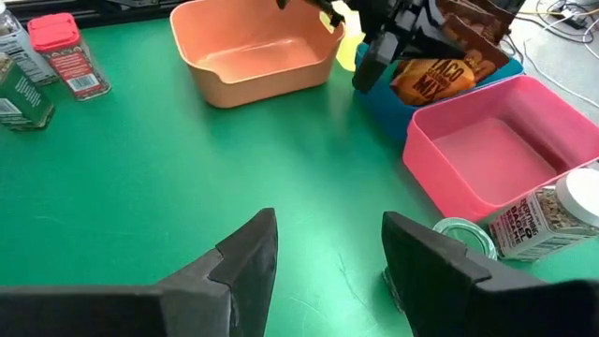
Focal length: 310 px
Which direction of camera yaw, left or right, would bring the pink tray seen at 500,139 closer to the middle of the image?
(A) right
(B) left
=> (A) right
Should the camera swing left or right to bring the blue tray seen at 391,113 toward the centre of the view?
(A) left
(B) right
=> (B) right
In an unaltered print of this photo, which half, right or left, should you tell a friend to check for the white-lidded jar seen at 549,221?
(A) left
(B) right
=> (B) right
